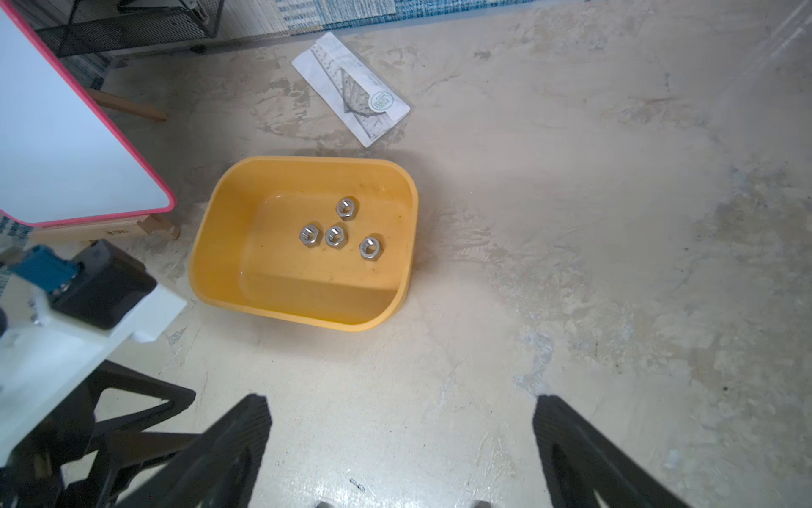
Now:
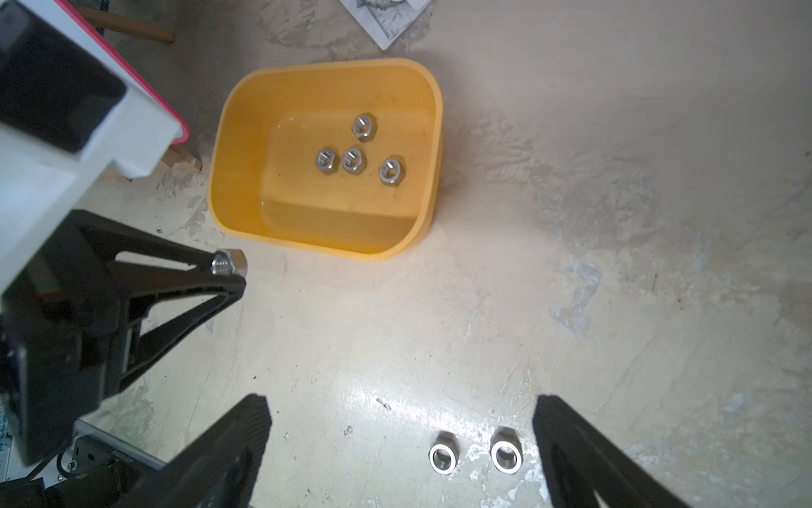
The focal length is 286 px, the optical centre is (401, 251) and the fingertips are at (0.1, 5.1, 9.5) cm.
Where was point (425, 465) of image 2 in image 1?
out of view
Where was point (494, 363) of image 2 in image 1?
[467, 432]
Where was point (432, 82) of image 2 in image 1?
[409, 179]
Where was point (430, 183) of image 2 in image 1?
[408, 262]
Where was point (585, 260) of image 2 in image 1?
[539, 330]
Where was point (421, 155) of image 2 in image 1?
[398, 235]
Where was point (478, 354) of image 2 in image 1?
[452, 423]
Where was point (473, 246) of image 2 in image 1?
[444, 317]
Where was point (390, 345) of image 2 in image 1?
[366, 418]
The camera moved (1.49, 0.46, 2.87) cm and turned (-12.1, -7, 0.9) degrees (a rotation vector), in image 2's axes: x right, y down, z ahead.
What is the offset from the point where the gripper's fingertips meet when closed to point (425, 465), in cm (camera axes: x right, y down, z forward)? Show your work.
Match in image 1: out of view, so can't triangulate
Depth by eye ≈ 27.3 cm
Right of the camera ≈ 2.3 cm
Down from the camera ≈ 19.0 cm
From the fingertips = (right, down, depth) − fingertips = (2.3, 19.0, 27.3) − (0.1, 5.1, 9.5) = (2.2, 13.9, 17.8) cm
Between the fingers? no
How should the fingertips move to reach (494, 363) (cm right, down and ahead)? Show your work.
Match in image 1: (467, 432)
Lens distortion: small
Without the rotation = (467, 432) rotated by (12.1, 7, -0.9) degrees = (499, 360)
Parallax in x = 499 − 494 = 5 px, too small to triangulate
Depth by eye ≈ 26.1 cm
Right of the camera ≈ 8.5 cm
Down from the camera ≈ 9.5 cm
From the fingertips = (right, down, depth) − fingertips = (8.5, 9.5, 26.1) − (0.1, 5.1, 9.5) = (8.4, 4.4, 16.6) cm
Between the fingers? no
